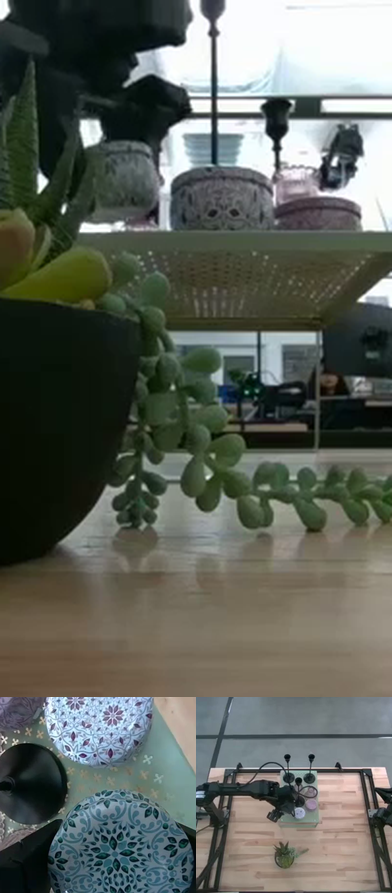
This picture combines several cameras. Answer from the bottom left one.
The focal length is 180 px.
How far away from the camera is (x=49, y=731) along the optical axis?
103 millimetres

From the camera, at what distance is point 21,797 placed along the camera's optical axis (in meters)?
0.131

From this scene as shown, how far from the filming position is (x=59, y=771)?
13.7 cm

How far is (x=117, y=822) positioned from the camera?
0.221 ft

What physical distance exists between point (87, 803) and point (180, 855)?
4.3cm

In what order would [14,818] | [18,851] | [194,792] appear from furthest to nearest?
[14,818]
[194,792]
[18,851]

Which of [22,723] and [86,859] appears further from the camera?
[22,723]

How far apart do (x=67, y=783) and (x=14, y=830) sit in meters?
0.068

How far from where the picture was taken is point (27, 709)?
0.122 metres

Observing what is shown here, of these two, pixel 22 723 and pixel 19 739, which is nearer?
pixel 22 723

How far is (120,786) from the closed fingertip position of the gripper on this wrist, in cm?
3.6

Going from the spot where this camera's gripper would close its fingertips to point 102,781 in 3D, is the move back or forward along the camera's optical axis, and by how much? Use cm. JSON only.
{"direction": "forward", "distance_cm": 2.9}

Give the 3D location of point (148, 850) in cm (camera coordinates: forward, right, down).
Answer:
(6.9, 2.0, 2.2)

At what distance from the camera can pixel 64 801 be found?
0.146 meters

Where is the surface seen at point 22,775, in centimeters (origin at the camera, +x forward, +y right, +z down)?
(13.1, -5.6, -1.4)

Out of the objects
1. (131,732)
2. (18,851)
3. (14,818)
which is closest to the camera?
(18,851)

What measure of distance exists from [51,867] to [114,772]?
3.31 inches

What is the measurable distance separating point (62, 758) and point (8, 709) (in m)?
0.049

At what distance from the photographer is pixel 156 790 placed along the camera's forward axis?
12.8 cm

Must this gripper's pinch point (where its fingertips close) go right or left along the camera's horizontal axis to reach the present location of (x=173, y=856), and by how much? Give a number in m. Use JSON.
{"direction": "right", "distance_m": 0.020}

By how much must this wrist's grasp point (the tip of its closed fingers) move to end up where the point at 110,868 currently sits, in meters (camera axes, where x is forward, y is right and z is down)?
(-0.038, -0.005, 0.010)

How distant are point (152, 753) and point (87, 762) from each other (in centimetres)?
5.4

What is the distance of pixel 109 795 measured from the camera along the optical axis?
2.81 inches

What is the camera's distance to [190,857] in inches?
2.77

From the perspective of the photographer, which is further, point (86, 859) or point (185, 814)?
point (185, 814)

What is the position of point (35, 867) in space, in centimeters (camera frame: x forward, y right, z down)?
(6.9, -2.5, 2.9)

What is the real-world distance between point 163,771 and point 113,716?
2.24 inches
